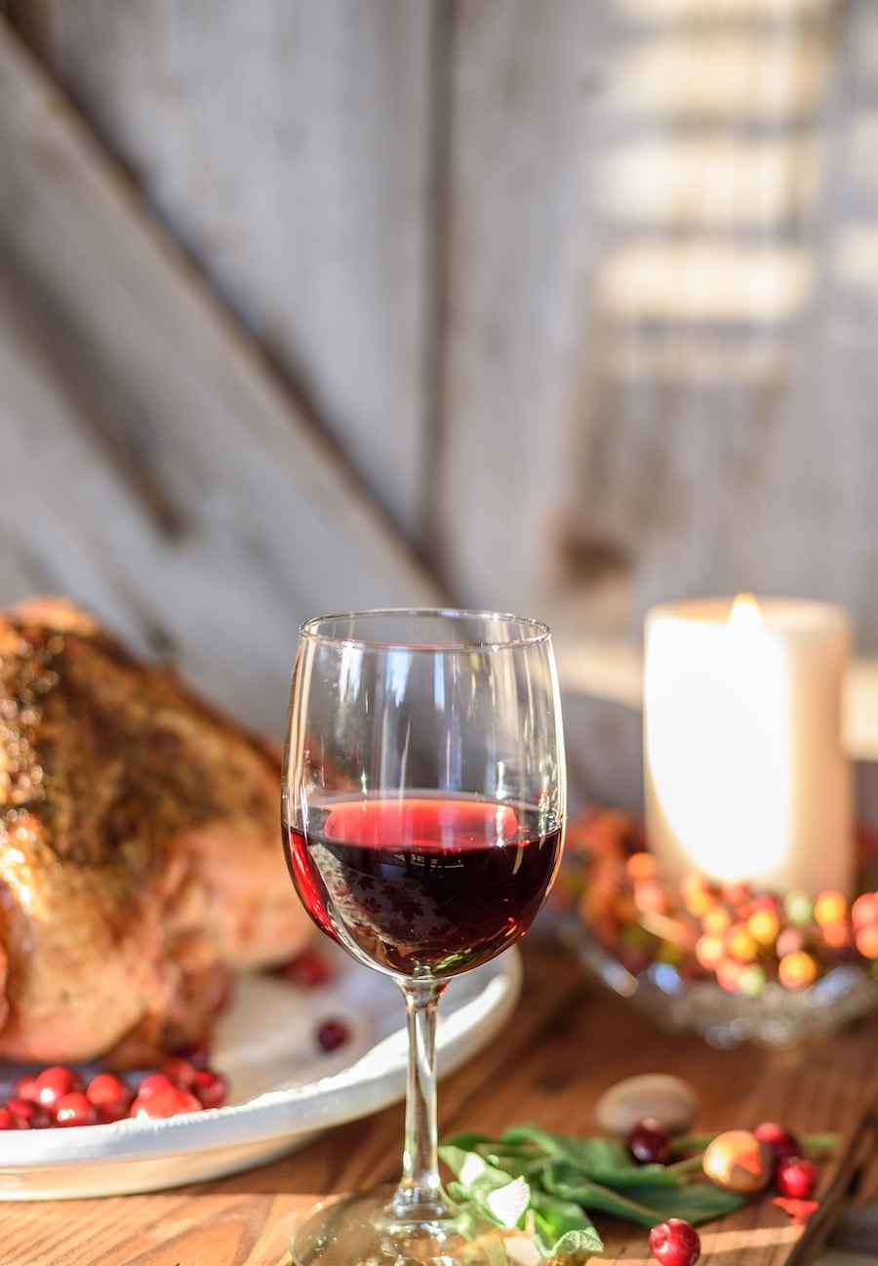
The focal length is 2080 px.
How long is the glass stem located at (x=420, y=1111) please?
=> 6.5 centimetres.
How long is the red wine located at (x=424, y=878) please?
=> 6.7 centimetres.
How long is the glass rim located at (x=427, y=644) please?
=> 6.8 centimetres.
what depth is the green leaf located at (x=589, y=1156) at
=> 59.9 centimetres.
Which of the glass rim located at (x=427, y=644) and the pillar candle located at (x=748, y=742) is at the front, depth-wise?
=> The glass rim.
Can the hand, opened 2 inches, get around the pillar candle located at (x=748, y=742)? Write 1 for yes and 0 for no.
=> 0
